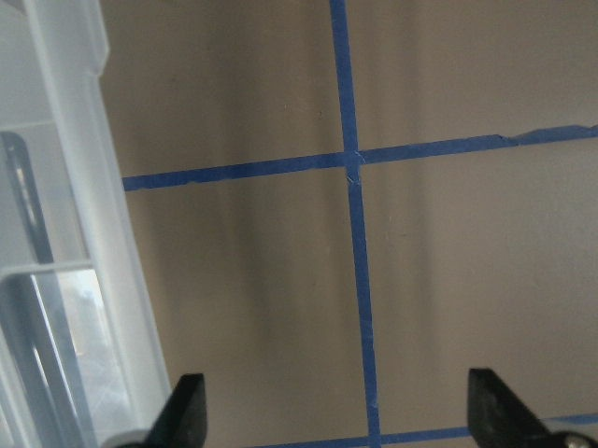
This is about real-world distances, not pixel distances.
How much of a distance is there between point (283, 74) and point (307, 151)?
5.4 cm

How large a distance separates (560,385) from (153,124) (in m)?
0.38

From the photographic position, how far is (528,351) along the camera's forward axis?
348mm

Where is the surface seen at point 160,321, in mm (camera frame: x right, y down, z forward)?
(-110, 77, 341)

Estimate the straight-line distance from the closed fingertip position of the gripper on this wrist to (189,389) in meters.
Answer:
0.05

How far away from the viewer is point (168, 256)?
0.33 m

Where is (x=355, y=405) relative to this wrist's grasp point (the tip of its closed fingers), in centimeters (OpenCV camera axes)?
(3.4, 9.4, 20.2)

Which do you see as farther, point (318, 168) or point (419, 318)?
point (419, 318)

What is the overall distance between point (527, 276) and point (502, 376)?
8.8cm

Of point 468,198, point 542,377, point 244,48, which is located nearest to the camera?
point 244,48

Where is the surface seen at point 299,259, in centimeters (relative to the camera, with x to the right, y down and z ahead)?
(-0.1, 2.6, 32.8)

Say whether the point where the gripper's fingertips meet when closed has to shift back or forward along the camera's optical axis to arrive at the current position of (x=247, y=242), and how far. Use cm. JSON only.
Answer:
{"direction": "forward", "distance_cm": 16.4}

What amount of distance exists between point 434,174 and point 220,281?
0.18 m

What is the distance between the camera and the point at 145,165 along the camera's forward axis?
1.013 feet

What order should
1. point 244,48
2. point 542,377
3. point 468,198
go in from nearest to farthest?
point 244,48
point 468,198
point 542,377

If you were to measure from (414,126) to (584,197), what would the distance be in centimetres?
13.7

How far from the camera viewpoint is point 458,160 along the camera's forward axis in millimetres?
308

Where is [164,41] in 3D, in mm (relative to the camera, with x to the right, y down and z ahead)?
(-90, -121, 287)

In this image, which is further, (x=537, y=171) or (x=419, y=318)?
(x=419, y=318)

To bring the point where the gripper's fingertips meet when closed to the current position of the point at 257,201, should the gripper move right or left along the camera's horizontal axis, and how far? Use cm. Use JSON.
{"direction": "left", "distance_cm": 4.3}

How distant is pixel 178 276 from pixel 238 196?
0.259 ft

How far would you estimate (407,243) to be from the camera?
324 mm

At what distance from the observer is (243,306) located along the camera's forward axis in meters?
0.34

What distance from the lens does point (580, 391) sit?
1.176 feet

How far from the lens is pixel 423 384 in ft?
1.17

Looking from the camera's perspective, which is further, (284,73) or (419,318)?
(419,318)

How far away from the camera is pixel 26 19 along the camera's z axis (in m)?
0.28
